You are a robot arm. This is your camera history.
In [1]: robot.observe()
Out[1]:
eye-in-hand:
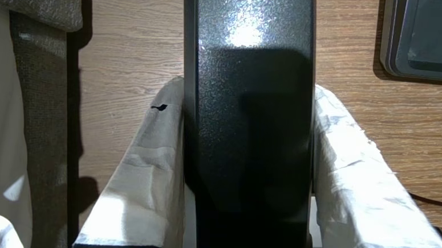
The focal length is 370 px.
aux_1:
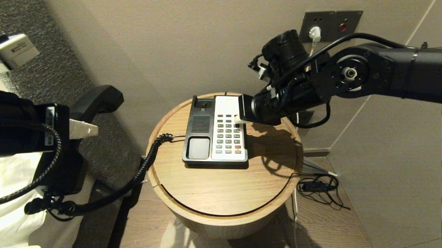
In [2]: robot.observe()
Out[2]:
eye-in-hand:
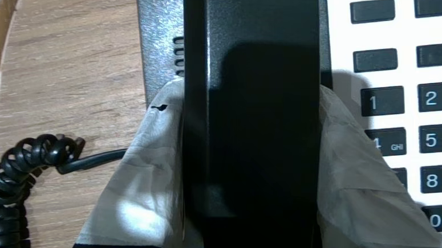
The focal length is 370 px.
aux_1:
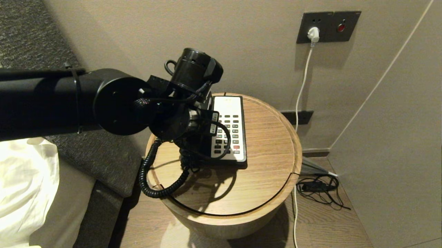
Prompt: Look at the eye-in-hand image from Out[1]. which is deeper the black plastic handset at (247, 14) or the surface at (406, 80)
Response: The surface at (406, 80)

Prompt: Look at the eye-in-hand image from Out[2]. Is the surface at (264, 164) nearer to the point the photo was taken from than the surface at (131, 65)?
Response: Yes

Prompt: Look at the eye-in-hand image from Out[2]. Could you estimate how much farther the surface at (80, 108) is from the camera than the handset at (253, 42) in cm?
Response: 7.7 cm

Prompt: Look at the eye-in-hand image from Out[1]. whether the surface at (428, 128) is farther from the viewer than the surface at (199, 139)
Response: Yes

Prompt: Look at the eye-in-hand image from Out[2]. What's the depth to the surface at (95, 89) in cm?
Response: 18.5 cm

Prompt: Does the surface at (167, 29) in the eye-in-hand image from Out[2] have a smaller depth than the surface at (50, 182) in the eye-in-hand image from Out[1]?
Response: Yes

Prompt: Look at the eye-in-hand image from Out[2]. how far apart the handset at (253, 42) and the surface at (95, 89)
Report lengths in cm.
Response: 10.7 cm

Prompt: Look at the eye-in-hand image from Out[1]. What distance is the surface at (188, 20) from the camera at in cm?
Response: 8.8 cm

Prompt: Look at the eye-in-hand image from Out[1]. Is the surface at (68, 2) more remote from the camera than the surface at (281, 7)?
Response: Yes

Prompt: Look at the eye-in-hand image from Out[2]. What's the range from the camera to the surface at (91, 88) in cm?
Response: 18.5 cm

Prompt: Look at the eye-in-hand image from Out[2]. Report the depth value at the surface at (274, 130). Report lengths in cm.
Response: 10.9 cm

